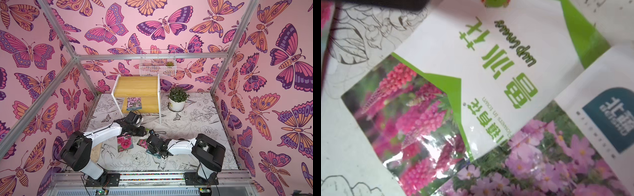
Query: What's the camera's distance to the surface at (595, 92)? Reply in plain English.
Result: It's roughly 3.5 inches from the lens.
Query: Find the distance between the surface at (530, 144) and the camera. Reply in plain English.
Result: The surface at (530, 144) sits about 3.6 inches away.
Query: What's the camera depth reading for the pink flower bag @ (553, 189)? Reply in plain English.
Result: Maybe 3.3 inches.
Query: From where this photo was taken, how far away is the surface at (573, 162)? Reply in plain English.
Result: Roughly 3.3 inches.
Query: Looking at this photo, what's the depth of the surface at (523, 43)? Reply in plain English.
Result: 4.3 inches.
